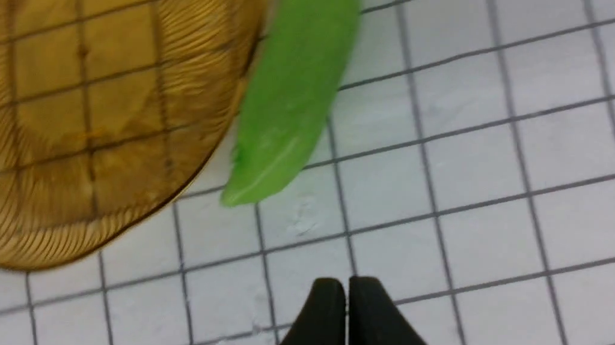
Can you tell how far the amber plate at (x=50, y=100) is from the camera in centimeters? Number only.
33.8
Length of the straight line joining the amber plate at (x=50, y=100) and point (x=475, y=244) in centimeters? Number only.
26.2
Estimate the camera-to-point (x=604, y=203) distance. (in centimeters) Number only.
26.9
